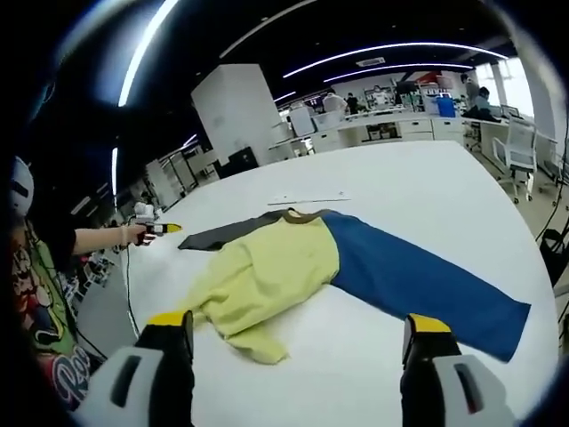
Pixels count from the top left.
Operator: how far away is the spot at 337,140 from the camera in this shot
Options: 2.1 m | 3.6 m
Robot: 2.1 m
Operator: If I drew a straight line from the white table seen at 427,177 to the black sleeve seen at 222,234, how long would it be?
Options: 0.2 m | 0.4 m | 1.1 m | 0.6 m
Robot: 0.6 m
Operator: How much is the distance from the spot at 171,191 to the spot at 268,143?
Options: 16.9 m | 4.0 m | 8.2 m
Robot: 4.0 m
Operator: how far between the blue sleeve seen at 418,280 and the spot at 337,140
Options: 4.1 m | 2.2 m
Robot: 2.2 m
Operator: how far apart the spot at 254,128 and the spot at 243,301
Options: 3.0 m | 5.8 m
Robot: 3.0 m
